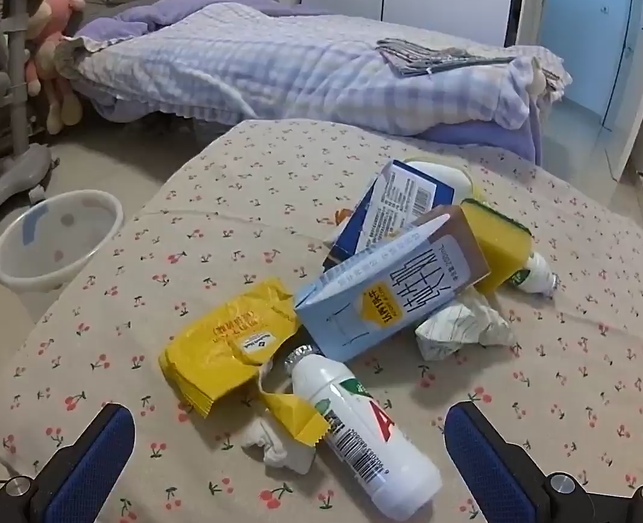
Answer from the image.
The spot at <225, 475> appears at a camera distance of 7.0 inches.
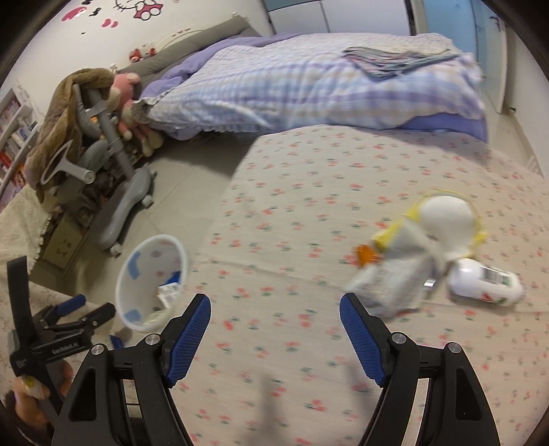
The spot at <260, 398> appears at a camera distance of 6.7 inches.
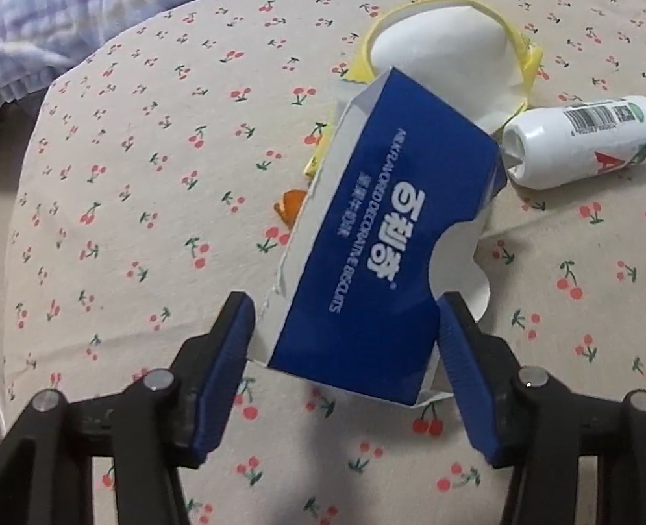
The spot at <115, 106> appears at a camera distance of 10.4 inches.
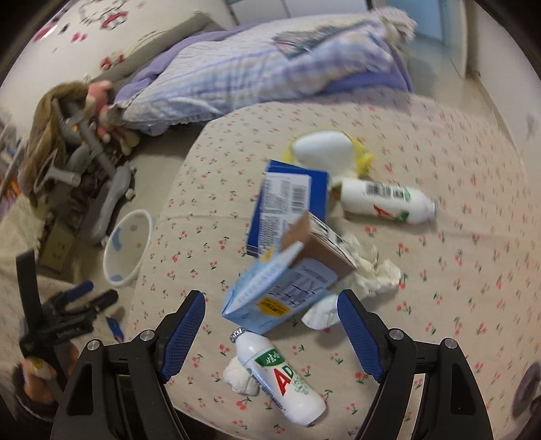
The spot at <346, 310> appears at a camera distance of 3.9 inches.
